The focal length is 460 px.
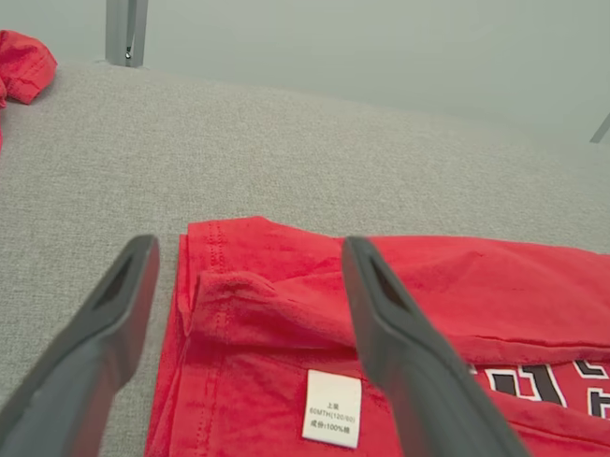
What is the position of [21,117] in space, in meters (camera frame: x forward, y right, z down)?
(0.303, -0.204, -0.082)

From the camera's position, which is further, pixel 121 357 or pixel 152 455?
pixel 152 455

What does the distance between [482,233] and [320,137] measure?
0.480 ft

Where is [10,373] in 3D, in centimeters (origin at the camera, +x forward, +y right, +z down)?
(17.7, -12.4, 6.2)

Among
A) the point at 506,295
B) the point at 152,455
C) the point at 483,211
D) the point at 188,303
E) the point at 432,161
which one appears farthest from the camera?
the point at 432,161

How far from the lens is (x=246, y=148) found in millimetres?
345

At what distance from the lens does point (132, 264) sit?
0.087 meters

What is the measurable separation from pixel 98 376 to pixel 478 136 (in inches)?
20.16

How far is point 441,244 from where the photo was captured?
0.289 metres

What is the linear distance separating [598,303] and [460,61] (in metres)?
0.654

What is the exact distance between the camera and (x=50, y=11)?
64.5 cm

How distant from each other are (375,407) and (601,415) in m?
0.135

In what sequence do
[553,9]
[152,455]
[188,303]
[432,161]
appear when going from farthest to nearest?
[553,9] > [432,161] > [188,303] > [152,455]

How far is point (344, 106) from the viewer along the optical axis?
494 millimetres

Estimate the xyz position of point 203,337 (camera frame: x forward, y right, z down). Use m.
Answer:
(0.184, -0.041, 0.045)

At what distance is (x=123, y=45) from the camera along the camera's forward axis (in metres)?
0.701

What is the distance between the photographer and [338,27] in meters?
0.768

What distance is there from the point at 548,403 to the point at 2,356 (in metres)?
0.262

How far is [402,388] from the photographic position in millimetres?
75

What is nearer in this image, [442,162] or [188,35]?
[442,162]

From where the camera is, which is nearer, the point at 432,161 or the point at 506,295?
the point at 506,295

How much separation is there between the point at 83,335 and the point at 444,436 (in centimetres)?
5.6

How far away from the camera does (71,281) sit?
21.3cm
